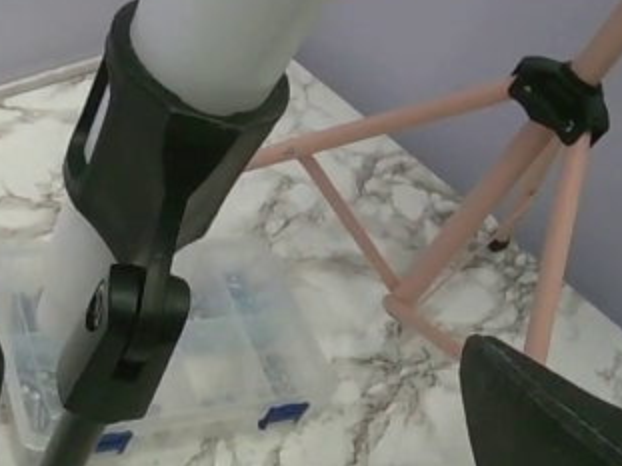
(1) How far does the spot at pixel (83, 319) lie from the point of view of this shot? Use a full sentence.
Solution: The range from the camera to the spot at pixel (83, 319) is 17.5 centimetres.
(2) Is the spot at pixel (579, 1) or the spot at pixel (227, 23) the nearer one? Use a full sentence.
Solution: Comparing how far the spot at pixel (579, 1) and the spot at pixel (227, 23) are from the camera, the nearer is the spot at pixel (227, 23).
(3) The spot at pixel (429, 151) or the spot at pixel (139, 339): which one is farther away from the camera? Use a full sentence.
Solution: Out of the spot at pixel (429, 151) and the spot at pixel (139, 339), the one further from the camera is the spot at pixel (429, 151).
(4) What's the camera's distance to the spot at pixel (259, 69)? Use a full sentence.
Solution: The picture puts the spot at pixel (259, 69) at a depth of 15.9 centimetres.
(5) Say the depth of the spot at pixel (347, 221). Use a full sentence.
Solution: The spot at pixel (347, 221) is at a depth of 56.1 centimetres.
